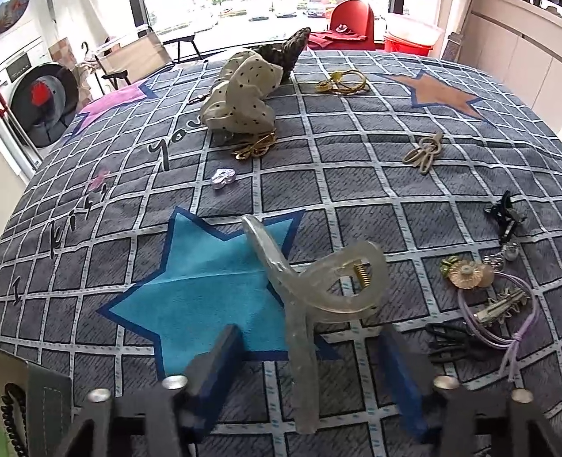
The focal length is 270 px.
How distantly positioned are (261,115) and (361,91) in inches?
5.07

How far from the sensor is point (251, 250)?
0.152 m

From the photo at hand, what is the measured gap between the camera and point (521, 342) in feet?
0.321

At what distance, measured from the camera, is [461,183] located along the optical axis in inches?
6.74

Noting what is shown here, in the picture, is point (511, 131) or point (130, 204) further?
point (511, 131)

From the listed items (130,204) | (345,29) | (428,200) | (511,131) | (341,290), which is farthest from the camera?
(345,29)

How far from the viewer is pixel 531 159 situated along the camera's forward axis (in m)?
0.191

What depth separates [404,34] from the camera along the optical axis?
1252 millimetres

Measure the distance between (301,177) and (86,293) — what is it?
0.168m

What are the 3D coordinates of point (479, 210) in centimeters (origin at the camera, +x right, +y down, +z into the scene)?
(13.8, -1.7, 15.5)

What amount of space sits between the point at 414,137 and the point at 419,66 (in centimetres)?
24.2

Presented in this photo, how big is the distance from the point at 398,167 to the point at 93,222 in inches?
9.46

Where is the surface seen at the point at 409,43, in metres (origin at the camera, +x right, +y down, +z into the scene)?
(0.723, -1.158, 1.244)

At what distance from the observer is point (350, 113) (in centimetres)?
23.3

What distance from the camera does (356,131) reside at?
213 millimetres

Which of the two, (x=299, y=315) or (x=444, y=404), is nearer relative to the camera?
(x=444, y=404)

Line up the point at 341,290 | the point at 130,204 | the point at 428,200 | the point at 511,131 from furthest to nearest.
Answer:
the point at 511,131
the point at 130,204
the point at 428,200
the point at 341,290

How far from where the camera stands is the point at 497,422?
44 millimetres

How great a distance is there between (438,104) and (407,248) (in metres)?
0.213

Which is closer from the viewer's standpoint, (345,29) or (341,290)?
(341,290)

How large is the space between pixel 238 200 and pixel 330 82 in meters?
0.187

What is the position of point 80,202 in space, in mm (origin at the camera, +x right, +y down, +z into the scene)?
(-186, -30, 203)

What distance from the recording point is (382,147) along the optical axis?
0.198 meters
